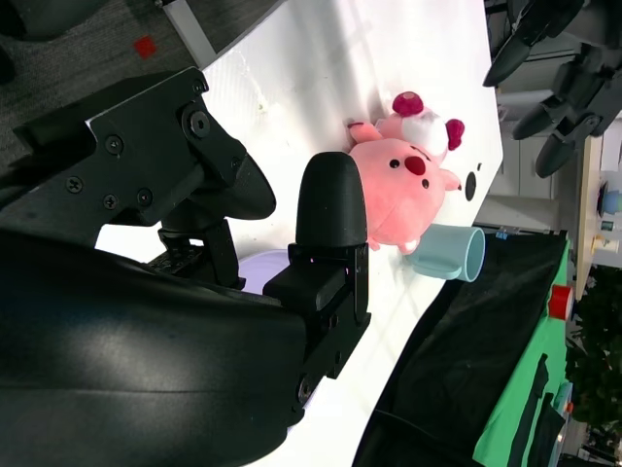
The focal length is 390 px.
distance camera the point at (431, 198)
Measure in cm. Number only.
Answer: 42.1
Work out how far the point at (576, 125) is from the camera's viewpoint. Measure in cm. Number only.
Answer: 30.0
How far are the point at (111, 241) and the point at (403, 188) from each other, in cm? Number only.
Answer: 28.0
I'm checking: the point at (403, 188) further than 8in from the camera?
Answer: Yes
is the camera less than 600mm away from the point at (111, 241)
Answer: Yes
